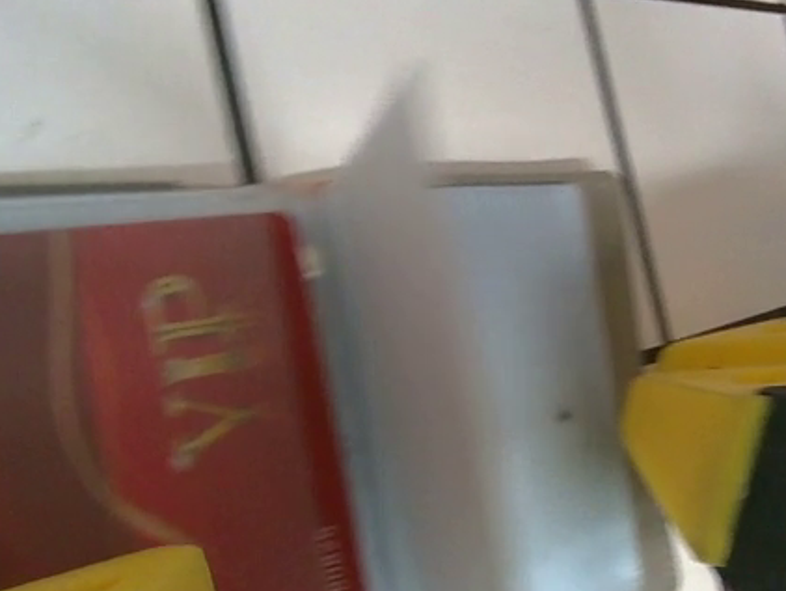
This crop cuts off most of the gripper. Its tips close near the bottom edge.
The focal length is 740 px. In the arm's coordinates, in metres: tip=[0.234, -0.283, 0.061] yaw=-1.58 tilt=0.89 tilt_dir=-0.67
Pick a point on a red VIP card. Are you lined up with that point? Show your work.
Red VIP card: pixel (125, 388)
Going straight down, the gripper lands at: (361, 553)
Offset right in the picture ≈ -0.040 m
Offset up in the picture ≈ 0.026 m
Picture right, in the arm's axes = (cos(yaw), sin(yaw)) = (cos(-1.58), sin(-1.58)) = (-0.009, -1.000)
Picture up, in the arm's axes = (-sin(yaw), cos(yaw)) = (1.000, -0.009)
Move = offset right × picture right + offset up × picture up = -0.040 × (-0.009, -1.000) + 0.026 × (1.000, -0.009) = (0.026, 0.040) m
New position = tip + move = (0.234, -0.283) + (0.026, 0.040) = (0.260, -0.243) m
Distance to move = √(0.026² + 0.040²) = 0.048 m
Lined up (within 0.02 m)? 0.048 ≥ 0.02, so no
